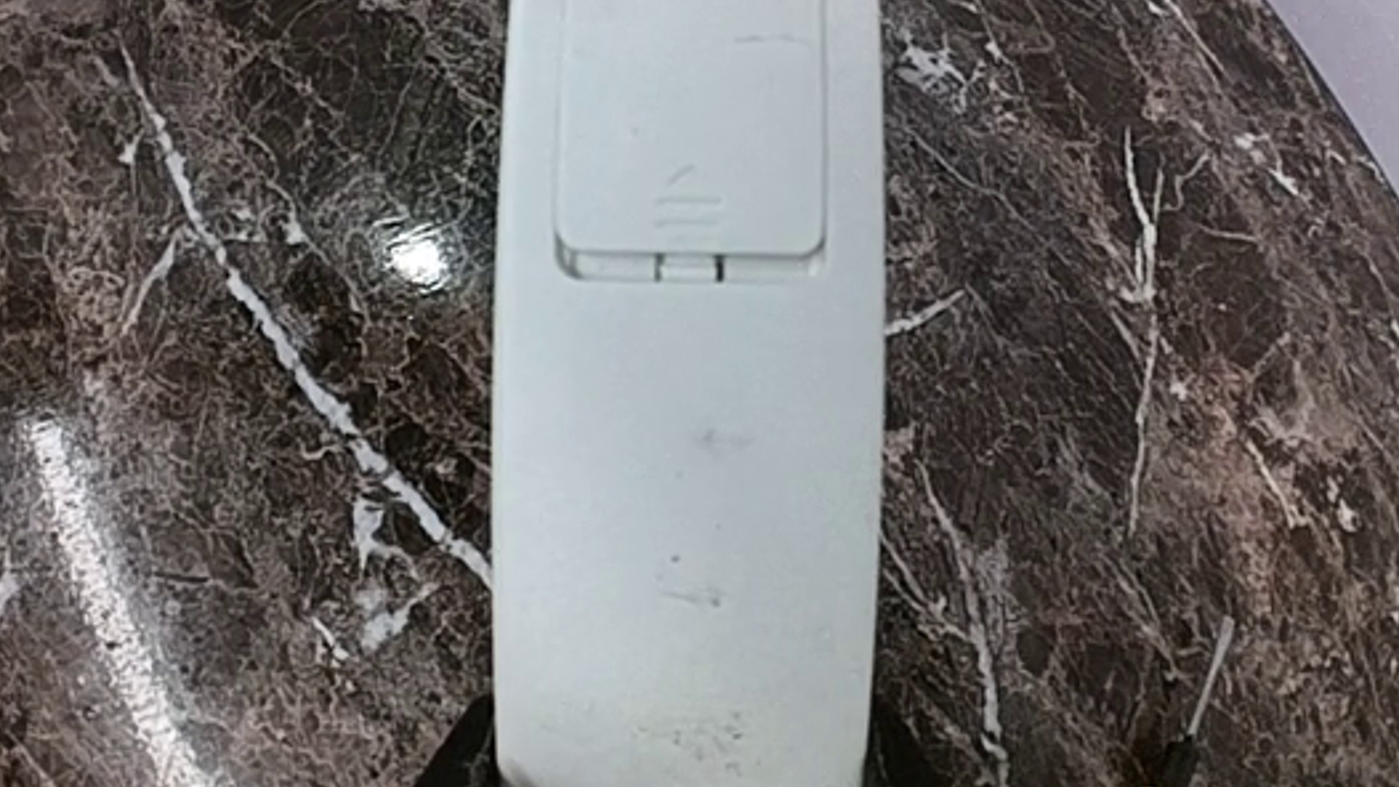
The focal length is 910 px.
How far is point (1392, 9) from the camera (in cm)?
37.3
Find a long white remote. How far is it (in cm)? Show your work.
Position in the image: (690, 437)
Edges: (496, 305), (884, 305)
Size in pixels = 884 - 496 = 388 px
Real size ≈ 3.4 cm
Distance = focal length · real size / size in pixels = 910 · 3.4 / 388 = 8.0 cm
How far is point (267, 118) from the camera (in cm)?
28.6
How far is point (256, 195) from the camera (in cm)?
27.6
